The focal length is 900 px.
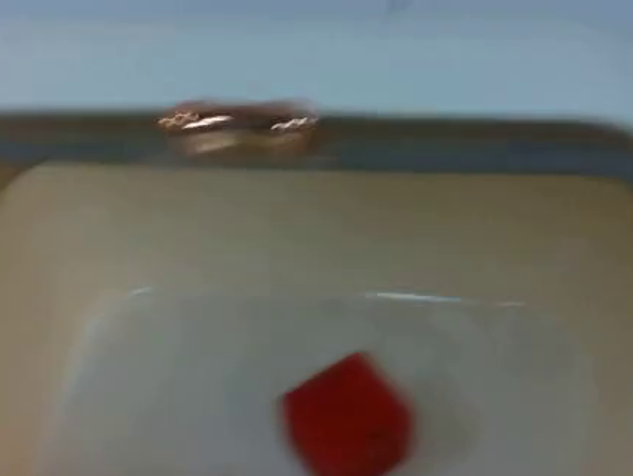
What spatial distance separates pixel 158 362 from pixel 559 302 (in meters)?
0.234

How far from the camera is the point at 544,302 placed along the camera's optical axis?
1.702 ft

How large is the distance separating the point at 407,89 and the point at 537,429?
246 mm

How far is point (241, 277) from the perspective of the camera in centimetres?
54.8

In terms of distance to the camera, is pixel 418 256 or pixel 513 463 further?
pixel 418 256

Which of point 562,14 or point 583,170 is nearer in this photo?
point 583,170

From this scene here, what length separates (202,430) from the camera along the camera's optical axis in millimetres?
504

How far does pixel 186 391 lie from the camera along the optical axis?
1.708 ft

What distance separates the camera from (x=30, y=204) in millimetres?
480

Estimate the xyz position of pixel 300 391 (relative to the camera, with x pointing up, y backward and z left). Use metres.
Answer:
(-0.082, -0.476, 0.008)

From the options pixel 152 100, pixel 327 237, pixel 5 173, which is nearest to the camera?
pixel 152 100

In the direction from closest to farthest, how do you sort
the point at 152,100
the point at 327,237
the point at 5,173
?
1. the point at 152,100
2. the point at 5,173
3. the point at 327,237

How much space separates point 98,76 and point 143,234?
0.194m

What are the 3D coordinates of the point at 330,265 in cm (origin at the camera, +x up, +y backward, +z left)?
(-1.6, -52.9, -0.8)

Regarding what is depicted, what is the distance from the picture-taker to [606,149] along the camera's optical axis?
11.33 inches

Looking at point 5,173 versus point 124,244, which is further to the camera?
point 124,244

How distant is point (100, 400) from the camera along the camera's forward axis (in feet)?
1.712

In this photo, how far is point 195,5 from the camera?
64.5cm

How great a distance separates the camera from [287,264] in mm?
533

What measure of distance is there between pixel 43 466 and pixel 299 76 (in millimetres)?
288

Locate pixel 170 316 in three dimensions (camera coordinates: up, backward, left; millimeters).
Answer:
(-48, -556, 91)

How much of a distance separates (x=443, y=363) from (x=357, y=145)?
24.0 cm

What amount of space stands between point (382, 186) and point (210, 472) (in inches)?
7.11
